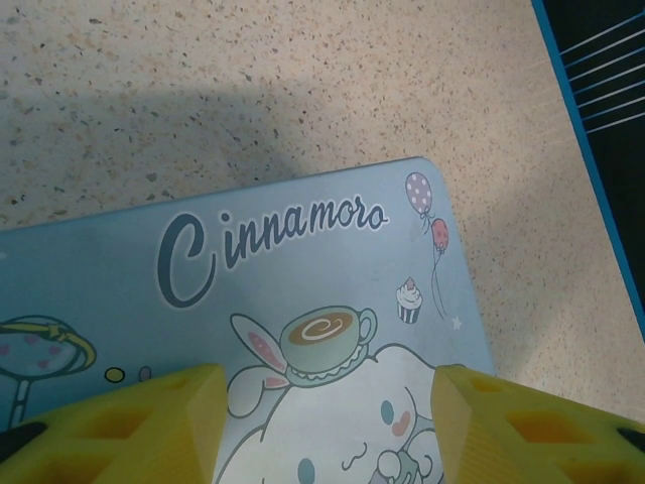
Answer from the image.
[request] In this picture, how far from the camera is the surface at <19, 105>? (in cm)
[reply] 14.5 centimetres.
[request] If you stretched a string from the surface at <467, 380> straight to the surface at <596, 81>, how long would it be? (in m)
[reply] 0.581 metres.
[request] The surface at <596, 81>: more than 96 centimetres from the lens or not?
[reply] Nope.
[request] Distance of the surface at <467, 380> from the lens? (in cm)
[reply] 8.0 centimetres.
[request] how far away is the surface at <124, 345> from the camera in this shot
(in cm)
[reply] 8.8 centimetres.
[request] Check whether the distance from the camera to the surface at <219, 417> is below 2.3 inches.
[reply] Nope.
